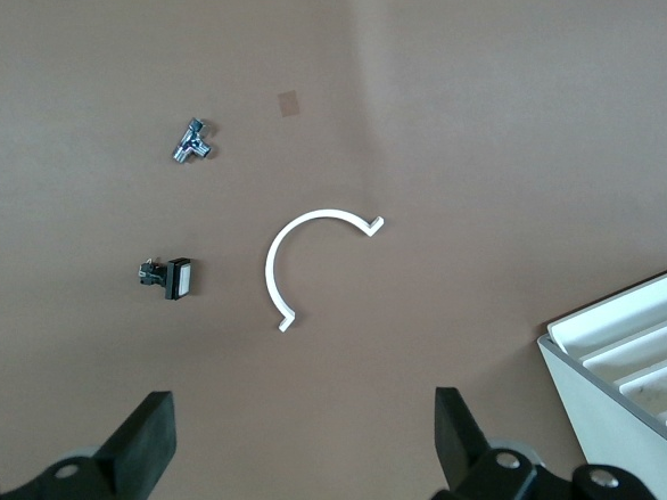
**Question:** If I want the fingers aimed exactly at the white curved clip, how do I shift them without going forward?
**Answer:** 0.010 metres to the right, then 0.047 metres up

**Question:** Give the depth of the white curved clip relative to the camera.
**Answer:** ~0.583 metres

